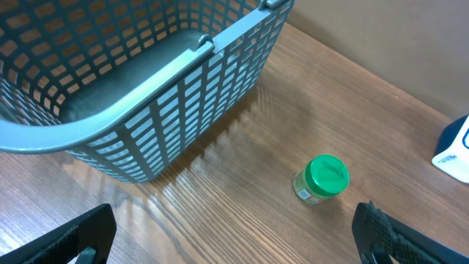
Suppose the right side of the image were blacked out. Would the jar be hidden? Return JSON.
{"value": "yes"}
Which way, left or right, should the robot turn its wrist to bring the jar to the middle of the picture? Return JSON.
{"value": "right"}
